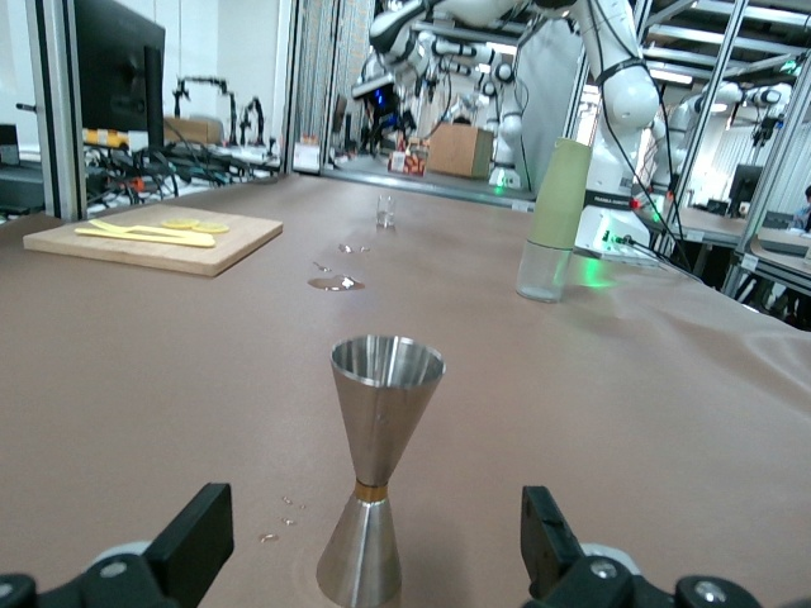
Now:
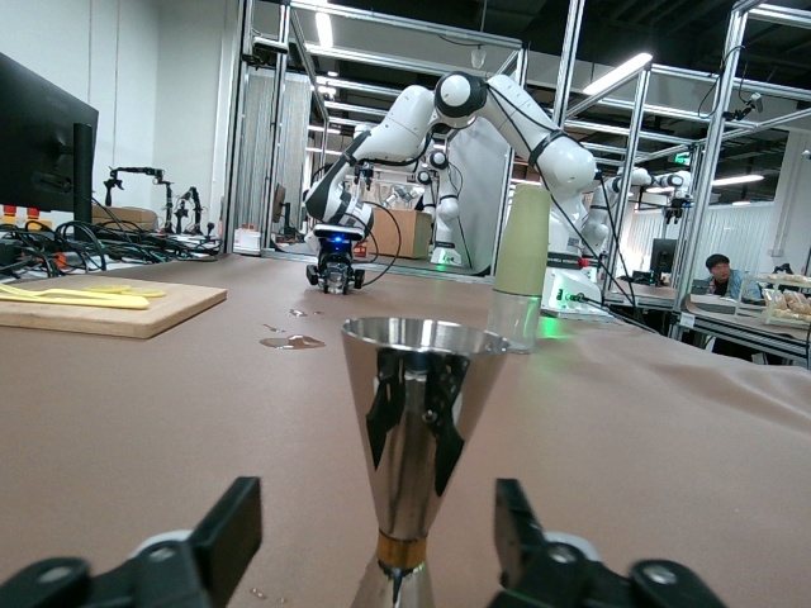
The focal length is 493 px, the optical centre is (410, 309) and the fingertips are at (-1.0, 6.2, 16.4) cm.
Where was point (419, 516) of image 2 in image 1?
[381, 472]
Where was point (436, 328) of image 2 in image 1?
[398, 356]
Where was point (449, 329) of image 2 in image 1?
[407, 356]
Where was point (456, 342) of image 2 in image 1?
[410, 370]
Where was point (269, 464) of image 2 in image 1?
[303, 404]
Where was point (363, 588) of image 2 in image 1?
[345, 511]
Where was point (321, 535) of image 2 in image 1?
[335, 463]
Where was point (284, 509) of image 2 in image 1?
[311, 442]
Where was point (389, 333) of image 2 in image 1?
[367, 359]
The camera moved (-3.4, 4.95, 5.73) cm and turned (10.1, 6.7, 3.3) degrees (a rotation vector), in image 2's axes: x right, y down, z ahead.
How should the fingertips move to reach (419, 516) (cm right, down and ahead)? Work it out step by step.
Match in image 1: (381, 472)
Lens distortion: small
Corrected for the turn = (381, 472) rotated by (-10.1, -6.7, -3.3) degrees = (331, 582)
Disparity in x = 331 − 419 = -88 px
Pixels from centre = 331 − 410 = -79 px
Depth = (focal length × move right − pixels from centre × move ahead) ÷ disparity = (493 × (-3.4) − (-79) × 5.73) ÷ (-88) = (-1676.2 − (-452.67)) ÷ (-88) = -1223.53 ÷ (-88) = 13.9 cm
Right of the camera = (x − centre x) × depth ÷ focal length = (419 − 410) × 13.9 ÷ 493 = 0.3 cm
Down from the camera = (y − centre y) × depth ÷ focal length = (516 − 309) × 13.9 ÷ 493 = 5.8 cm
From the fingertips = (right, down, depth) − fingertips = (0.3, 5.8, 13.9) − (-1.0, 6.2, 16.4) = (1.3, -0.4, -2.5) cm
Between the fingers? yes
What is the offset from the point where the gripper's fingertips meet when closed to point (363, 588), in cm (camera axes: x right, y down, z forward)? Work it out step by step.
Match in image 1: (345, 511)
Lens distortion: small
Corrected for the turn = (345, 511) rotated by (-10.1, -6.7, -3.3) degrees = (292, 634)
Disparity in x = 292 − 363 = -71 px
Pixels from centre = 292 − 410 = -118 px
Depth = (focal length × move right − pixels from centre × move ahead) ÷ disparity = (493 × (-3.4) − (-118) × 5.73) ÷ (-71) = (-1676.2 − (-676.14)) ÷ (-71) = -1000.06 ÷ (-71) = 14.1 cm
Right of the camera = (x − centre x) × depth ÷ focal length = (363 − 410) × 14.1 ÷ 493 = -1.3 cm
Down from the camera = (y − centre y) × depth ÷ focal length = (588 − 309) × 14.1 ÷ 493 = 8.0 cm
From the fingertips = (right, down, depth) − fingertips = (-1.3, 8.0, 14.1) − (-1.0, 6.2, 16.4) = (-0.3, 1.8, -2.3) cm
Between the fingers? maybe
